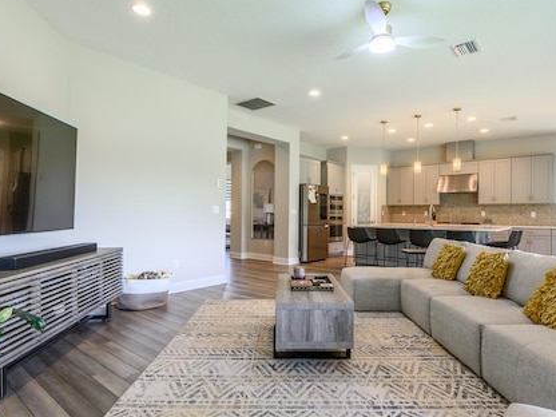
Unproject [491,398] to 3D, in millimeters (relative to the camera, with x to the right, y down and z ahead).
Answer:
(1323, 1179, 2045)

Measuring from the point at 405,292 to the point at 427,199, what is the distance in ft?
18.7

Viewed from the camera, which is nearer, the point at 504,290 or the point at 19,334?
the point at 19,334

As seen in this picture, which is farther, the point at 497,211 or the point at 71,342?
the point at 497,211

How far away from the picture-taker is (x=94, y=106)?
3937 mm

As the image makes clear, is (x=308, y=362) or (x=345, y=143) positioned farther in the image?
(x=345, y=143)

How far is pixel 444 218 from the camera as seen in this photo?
8.60m

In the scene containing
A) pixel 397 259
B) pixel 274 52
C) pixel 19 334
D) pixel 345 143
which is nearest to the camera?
pixel 19 334

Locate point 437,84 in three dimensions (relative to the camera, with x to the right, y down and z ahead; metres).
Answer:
(2.24, -1.73, 4.66)

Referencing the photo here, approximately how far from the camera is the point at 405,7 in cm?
293

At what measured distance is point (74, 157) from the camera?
3506 millimetres

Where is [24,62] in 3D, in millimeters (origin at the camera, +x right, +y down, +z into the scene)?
(-2281, -1321, 3081)

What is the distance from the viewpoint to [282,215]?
750 centimetres

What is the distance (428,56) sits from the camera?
3826 millimetres

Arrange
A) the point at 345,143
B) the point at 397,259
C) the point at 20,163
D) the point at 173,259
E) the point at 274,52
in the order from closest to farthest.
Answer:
1. the point at 20,163
2. the point at 274,52
3. the point at 173,259
4. the point at 397,259
5. the point at 345,143

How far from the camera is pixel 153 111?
4.46 metres

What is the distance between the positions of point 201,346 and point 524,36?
14.1 ft

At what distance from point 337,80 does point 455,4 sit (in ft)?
6.13

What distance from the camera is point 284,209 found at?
7448 mm

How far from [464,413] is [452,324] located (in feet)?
2.68

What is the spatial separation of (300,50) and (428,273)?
117 inches

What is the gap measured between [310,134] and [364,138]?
1.36 metres

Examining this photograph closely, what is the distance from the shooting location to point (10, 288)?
2170 millimetres
